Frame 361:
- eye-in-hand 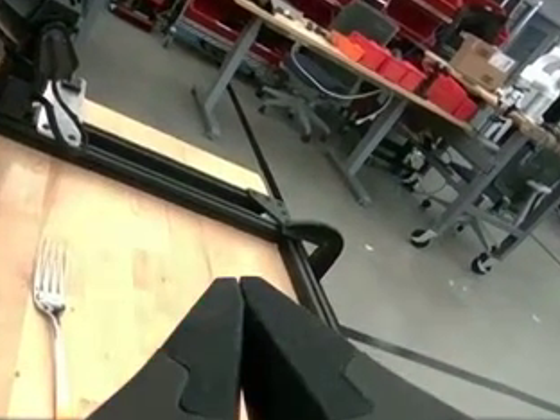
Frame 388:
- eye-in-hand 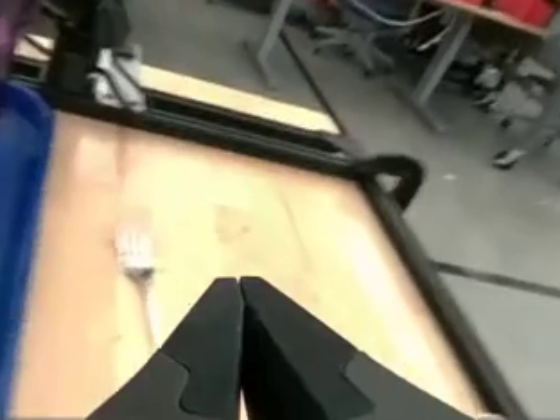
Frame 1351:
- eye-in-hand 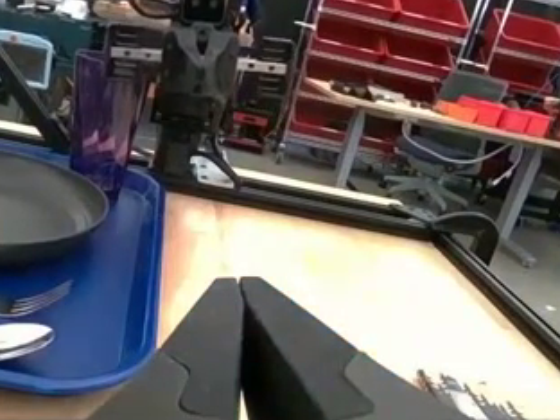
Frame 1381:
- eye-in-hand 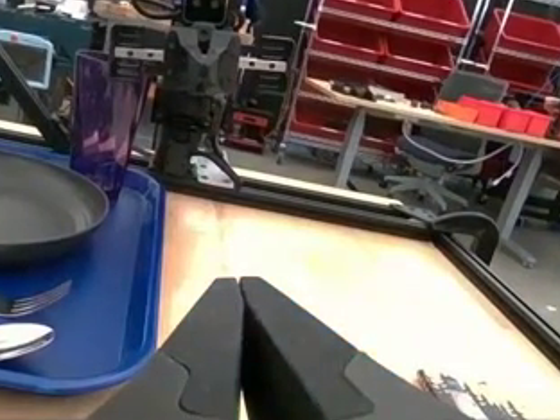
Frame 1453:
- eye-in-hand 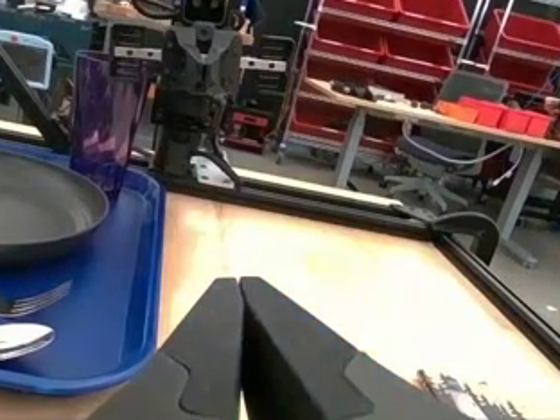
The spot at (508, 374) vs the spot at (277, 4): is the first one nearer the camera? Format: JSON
{"value": true}

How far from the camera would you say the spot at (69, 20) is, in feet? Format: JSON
{"value_ft": 7.8}

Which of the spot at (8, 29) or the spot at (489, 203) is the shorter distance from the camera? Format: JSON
{"value": "spot at (8, 29)"}

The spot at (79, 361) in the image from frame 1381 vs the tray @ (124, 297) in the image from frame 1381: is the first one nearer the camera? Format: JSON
{"value": true}

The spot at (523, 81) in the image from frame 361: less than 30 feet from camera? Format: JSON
{"value": true}

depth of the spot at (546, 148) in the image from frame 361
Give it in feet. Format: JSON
{"value_ft": 11.8}

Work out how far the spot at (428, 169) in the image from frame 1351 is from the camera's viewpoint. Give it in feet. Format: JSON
{"value_ft": 13.3}

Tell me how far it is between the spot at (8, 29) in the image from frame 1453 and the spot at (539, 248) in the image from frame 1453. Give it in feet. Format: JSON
{"value_ft": 11.2}

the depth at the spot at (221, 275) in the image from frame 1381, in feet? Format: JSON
{"value_ft": 1.8}

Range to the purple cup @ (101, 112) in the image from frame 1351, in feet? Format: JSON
{"value_ft": 2.0}

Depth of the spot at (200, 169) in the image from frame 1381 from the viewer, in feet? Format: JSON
{"value_ft": 2.5}

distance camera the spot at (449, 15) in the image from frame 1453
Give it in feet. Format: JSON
{"value_ft": 12.9}

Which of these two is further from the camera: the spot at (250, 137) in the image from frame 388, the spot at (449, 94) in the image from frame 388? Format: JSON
{"value": "spot at (449, 94) in the image from frame 388"}

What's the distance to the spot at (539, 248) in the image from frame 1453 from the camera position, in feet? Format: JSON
{"value_ft": 13.2}

